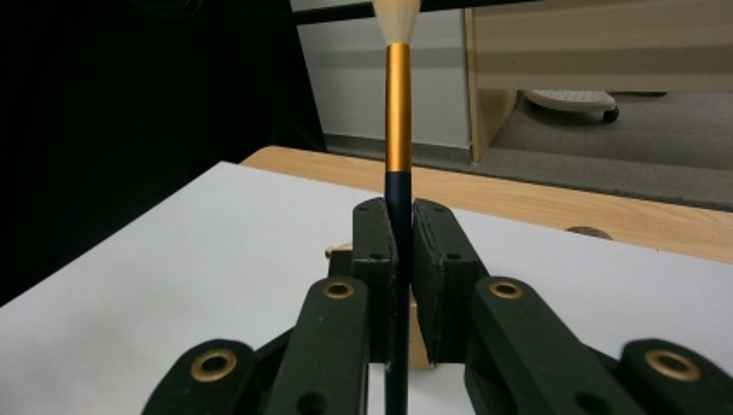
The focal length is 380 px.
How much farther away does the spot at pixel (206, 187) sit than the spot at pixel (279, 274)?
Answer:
Approximately 0.19 metres
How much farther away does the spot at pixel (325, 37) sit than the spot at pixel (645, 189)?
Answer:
Approximately 0.33 metres
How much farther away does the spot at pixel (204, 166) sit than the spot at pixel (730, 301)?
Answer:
Approximately 1.20 metres
